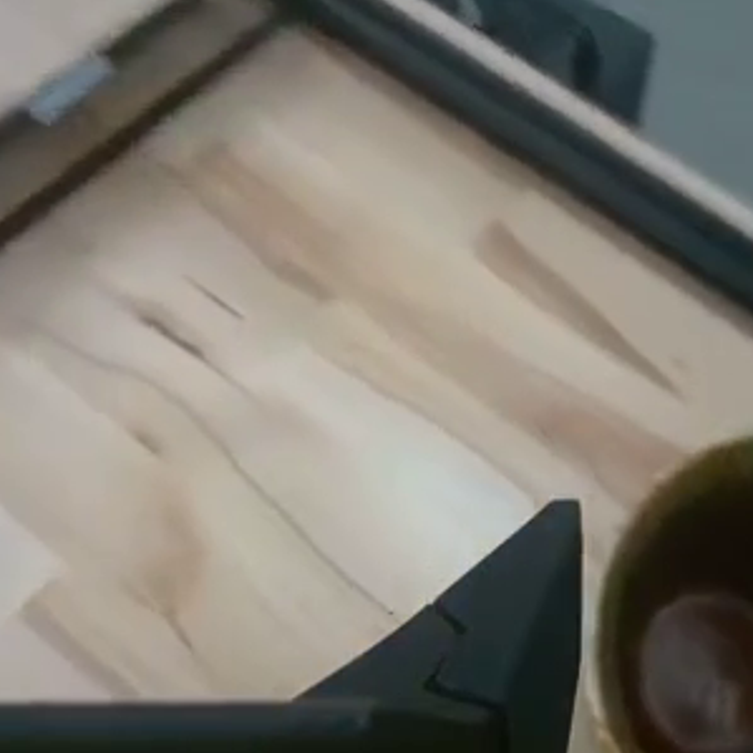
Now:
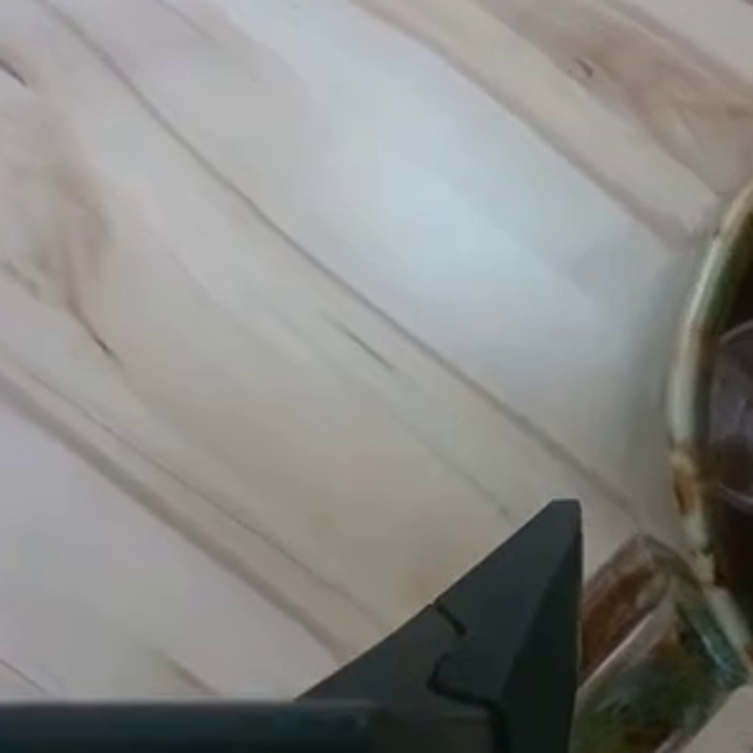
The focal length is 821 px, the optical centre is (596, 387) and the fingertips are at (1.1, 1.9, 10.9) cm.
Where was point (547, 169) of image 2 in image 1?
[518, 506]
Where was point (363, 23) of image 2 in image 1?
[393, 411]
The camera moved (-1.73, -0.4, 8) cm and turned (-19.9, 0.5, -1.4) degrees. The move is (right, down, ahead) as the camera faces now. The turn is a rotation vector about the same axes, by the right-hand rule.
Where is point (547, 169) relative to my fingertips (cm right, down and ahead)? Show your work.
Same point in image 1: (518, 506)
Lens distortion: small
With the camera's turn undone = (518, 506) rotated by (19.9, -0.5, 1.4) degrees = (510, 216)
Parallax in y = 216 - 169 = 47 px
Pixels from centre = 216 - 387 = -171 px
Depth = (focal length * move down - pixels from centre * move ahead) / parallax = (821 * (-0.4) - (-171) * 8) / 47 = (-328.4 - (-1368)) / 47 = 1039.6 / 47 = 22.1 cm
Right of the camera = (x - centre x) * depth / focal length = (547 - 596) * 22.1 / 821 = -1.3 cm
Down from the camera = (y - centre y) * depth / focal length = (169 - 387) * 22.1 / 821 = -5.9 cm
From the fingertips = (right, down, depth) - fingertips = (-1.3, -5.9, 22.1) - (1.1, 1.9, 10.9) = (-2.4, -7.8, 11.2) cm
Would the fingertips close on that exact spot? no
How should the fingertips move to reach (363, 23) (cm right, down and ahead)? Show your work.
Same point in image 1: (393, 411)
Lens distortion: small
With the camera's turn undone = (393, 411) rotated by (19.9, -0.5, 1.4) degrees = (377, 111)
Parallax in y = 111 - 23 = 88 px
Pixels from centre = 111 - 387 = -276 px
Depth = (focal length * move down - pixels from centre * move ahead) / parallax = (821 * (-0.4) - (-276) * 8) / 88 = (-328.4 - (-2208)) / 88 = 1879.6 / 88 = 21.4 cm
Right of the camera = (x - centre x) * depth / focal length = (363 - 596) * 21.4 / 821 = -6.1 cm
Down from the camera = (y - centre y) * depth / focal length = (23 - 387) * 21.4 / 821 = -9.5 cm
From the fingertips = (right, down, depth) - fingertips = (-6.1, -9.5, 21.4) - (1.1, 1.9, 10.9) = (-7.2, -11.4, 10.5) cm
Would the fingertips close on that exact spot? no
